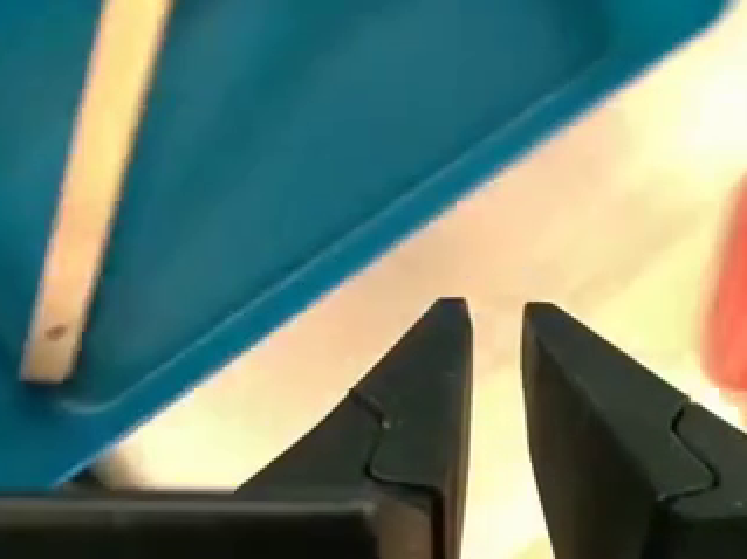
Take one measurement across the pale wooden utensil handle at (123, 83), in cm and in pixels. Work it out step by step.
Real size ≈ 1.7 cm
Edges: (88, 74), (147, 90)
Size in pixels = sqrt((147 - 88)^2 + (90 - 74)^2) = 61 px
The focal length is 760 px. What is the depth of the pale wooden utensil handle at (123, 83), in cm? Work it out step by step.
Distance = focal length * real size / size in pixels = 760 * 1.7 / 61 = 21.2 cm
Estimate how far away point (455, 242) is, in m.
0.26
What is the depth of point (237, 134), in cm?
25.6
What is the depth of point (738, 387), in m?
0.26
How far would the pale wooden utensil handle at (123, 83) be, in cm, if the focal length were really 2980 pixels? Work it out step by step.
Distance = focal length * real size / size in pixels = 2980 * 1.7 / 61 = 83.0 cm
